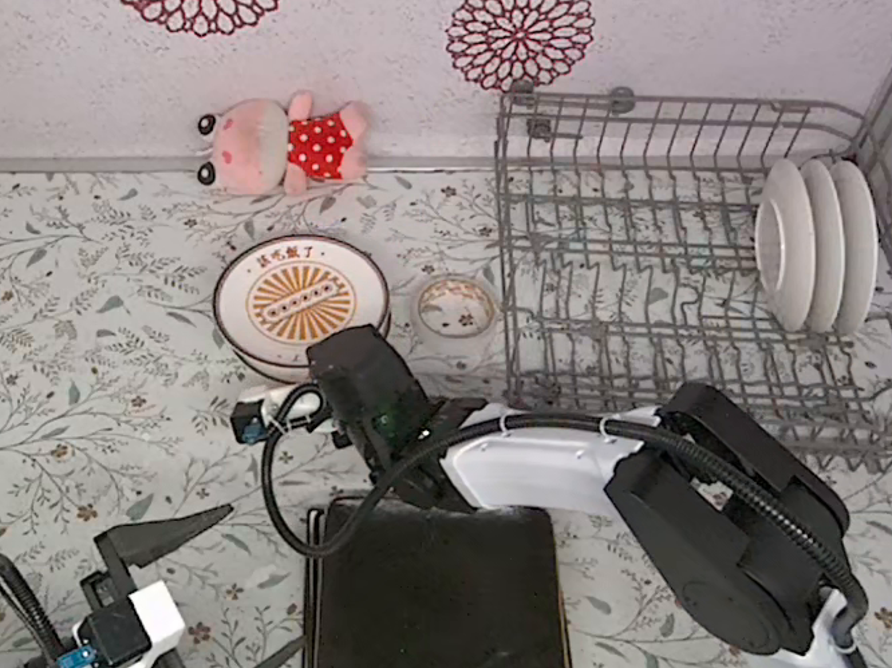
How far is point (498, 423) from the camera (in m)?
0.675
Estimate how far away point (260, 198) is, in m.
1.202
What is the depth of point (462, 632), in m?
0.821
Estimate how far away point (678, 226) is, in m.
1.169
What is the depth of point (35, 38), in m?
1.139
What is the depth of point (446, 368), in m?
1.049
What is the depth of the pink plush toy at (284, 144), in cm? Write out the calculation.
Opposite edges: (201, 144), (367, 144)
Actual size ≈ 19.7 cm
Apparent size = 367 - 201 = 166 px
Focal length ≈ 1000 px
Depth = focal length × actual size / apparent size = 1000 × 19.7 / 166 = 118.7 cm
